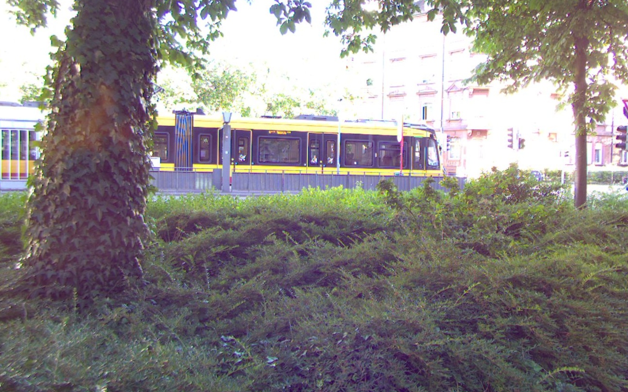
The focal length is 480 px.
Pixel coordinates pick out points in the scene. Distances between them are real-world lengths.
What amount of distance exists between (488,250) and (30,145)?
3.99 metres

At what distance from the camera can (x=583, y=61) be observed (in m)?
9.67

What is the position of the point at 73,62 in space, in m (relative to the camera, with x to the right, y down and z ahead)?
(-1.64, -0.88, 3.21)

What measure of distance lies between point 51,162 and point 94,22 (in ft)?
3.21

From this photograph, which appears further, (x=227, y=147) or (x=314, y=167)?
(x=314, y=167)

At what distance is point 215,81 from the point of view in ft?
119

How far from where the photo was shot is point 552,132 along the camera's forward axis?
1822 inches

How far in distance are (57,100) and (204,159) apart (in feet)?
60.1

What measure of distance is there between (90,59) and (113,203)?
98 cm

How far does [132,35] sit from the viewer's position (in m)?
3.44

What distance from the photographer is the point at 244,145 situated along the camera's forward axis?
2411cm

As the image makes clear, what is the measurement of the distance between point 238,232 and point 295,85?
123ft

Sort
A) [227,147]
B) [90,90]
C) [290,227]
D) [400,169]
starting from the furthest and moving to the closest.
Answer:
[400,169]
[227,147]
[290,227]
[90,90]

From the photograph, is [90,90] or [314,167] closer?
[90,90]

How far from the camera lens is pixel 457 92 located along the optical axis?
45.1m

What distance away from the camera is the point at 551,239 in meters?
5.65

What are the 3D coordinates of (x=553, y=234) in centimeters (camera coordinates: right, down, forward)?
(270, 41, 549)

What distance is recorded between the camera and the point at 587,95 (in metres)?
9.55

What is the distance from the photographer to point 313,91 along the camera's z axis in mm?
36572

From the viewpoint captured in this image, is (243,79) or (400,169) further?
(243,79)

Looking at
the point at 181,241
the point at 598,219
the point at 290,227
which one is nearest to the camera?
the point at 181,241

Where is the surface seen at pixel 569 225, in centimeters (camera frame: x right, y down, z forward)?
(306, 33, 580)

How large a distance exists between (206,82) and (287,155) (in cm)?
1466
